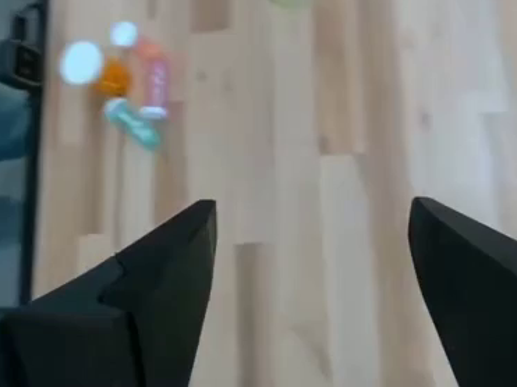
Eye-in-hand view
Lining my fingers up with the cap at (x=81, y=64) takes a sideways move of 8 in left.
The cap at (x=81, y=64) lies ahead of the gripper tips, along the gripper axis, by 14 in.
